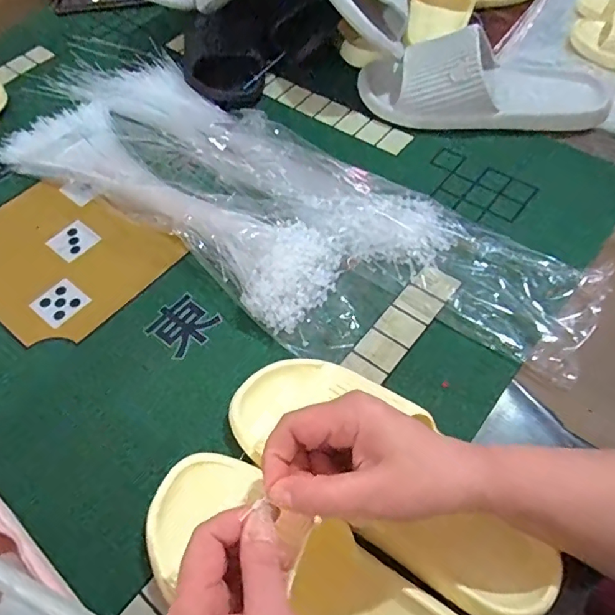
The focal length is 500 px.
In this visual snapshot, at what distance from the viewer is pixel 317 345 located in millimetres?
445

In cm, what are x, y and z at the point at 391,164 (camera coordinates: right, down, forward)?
(9.5, -16.3, 56.9)

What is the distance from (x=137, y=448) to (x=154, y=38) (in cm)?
62.1

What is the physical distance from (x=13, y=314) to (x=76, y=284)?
0.064m

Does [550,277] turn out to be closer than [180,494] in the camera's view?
No

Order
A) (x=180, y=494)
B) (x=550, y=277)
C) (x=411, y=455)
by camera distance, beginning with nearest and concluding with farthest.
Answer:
1. (x=411, y=455)
2. (x=180, y=494)
3. (x=550, y=277)

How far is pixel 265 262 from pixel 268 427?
15.2 cm

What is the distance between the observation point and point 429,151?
57.5 centimetres

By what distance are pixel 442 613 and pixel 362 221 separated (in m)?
0.328

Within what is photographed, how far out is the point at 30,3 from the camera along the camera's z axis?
1.247 meters

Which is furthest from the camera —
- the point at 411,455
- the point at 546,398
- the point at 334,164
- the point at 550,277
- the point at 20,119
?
the point at 20,119

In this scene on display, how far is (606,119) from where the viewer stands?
585mm

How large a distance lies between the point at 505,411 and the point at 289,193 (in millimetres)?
293

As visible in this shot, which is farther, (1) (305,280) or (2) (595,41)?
(2) (595,41)

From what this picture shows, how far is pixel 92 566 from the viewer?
13.59 inches

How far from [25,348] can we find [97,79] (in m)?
0.424

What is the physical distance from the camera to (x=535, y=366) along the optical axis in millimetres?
427

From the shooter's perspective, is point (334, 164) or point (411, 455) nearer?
point (411, 455)

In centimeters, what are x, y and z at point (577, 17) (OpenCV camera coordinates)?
(39.4, -42.3, 73.7)

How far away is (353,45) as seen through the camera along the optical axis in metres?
0.659

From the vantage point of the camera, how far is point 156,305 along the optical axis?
0.486 meters

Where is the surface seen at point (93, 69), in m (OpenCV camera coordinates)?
(-0.304, -0.337, 0.704)

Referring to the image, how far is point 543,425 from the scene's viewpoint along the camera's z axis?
40.6cm
